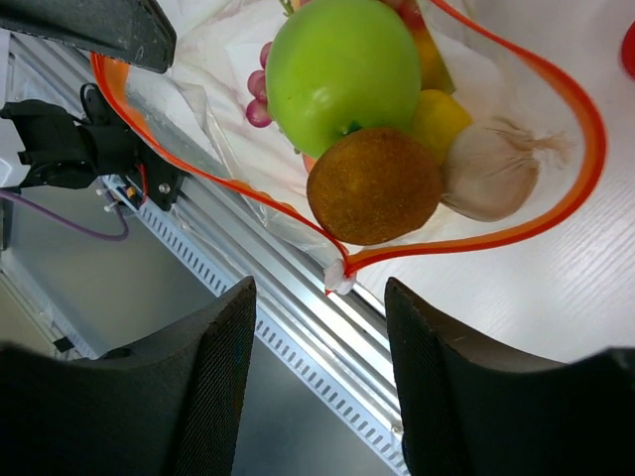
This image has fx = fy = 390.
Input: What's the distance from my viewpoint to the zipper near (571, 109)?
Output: 28.7 centimetres.
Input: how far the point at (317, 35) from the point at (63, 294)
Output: It's about 75.9 centimetres.
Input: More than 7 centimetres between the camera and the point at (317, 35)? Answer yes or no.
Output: yes
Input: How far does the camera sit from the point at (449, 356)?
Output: Approximately 7.8 centimetres.
